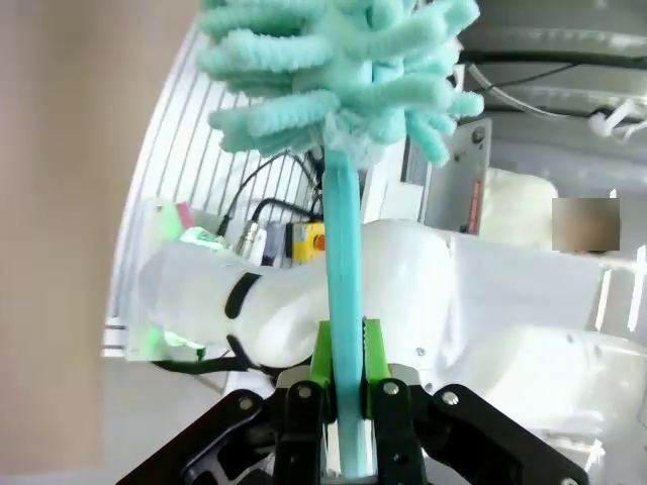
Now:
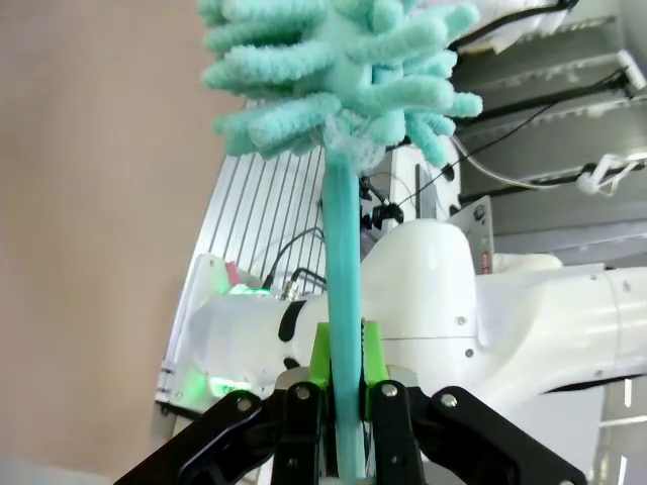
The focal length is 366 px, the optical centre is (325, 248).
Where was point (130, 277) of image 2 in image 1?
[55, 281]
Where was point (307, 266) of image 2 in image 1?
[274, 195]
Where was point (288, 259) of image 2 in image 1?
[252, 189]
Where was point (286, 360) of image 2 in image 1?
[229, 337]
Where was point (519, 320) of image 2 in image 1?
[482, 368]
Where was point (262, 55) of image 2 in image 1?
moved
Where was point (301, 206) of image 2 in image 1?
hidden
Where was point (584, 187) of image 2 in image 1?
[596, 128]
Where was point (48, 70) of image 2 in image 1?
out of view
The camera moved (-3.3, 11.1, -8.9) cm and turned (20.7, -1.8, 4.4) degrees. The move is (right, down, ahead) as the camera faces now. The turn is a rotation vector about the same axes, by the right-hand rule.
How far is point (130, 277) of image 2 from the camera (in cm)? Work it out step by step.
Match in image 1: (55, 281)
Lens distortion: too large to triangulate
Estimated depth ~ 33.0 cm
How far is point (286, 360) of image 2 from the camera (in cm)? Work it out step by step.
Match in image 1: (229, 337)
Lens distortion: small
Corrected for the turn = (229, 337) rotated by (-20.7, 1.8, -4.4) degrees = (239, 505)
Shift in y = 505 - 360 = 145 px
Pixels from centre = 505 - 248 = 257 px
Depth = (focal length * move down - pixels from centre * move ahead) / shift = (366 * 11.1 - 257 * (-8.9)) / 145 = (4062.6 - (-2287.3)) / 145 = 6349.9 / 145 = 43.8 cm
